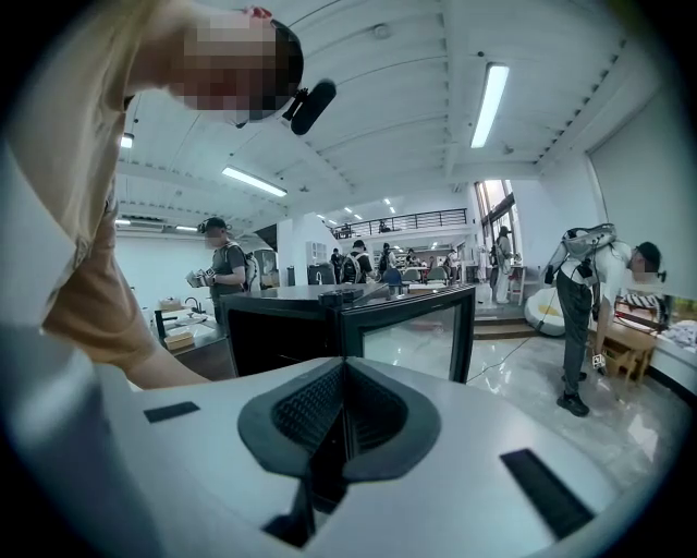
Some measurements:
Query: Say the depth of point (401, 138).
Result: 1.872 m
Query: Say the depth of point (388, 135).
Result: 1.817 m
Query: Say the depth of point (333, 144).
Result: 1.979 m
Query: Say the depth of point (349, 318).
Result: 0.182 m
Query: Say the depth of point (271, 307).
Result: 0.274 m
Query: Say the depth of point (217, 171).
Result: 2.052 m
